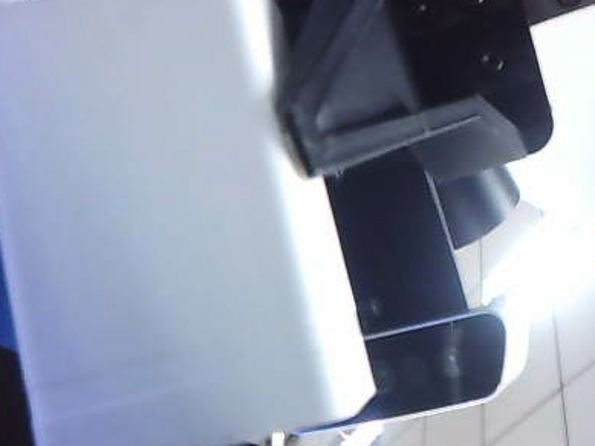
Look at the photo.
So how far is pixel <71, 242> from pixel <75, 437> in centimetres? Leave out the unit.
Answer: 2.8
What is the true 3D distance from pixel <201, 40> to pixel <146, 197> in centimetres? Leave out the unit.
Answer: 2.5
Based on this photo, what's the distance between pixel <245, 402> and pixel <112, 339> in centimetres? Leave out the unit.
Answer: 2.1
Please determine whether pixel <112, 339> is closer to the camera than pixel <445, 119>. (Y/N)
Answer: Y.
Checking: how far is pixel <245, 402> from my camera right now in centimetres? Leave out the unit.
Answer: 9.6
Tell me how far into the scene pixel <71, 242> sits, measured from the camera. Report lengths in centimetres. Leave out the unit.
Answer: 10.3
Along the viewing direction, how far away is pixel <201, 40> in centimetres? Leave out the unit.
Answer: 10.3
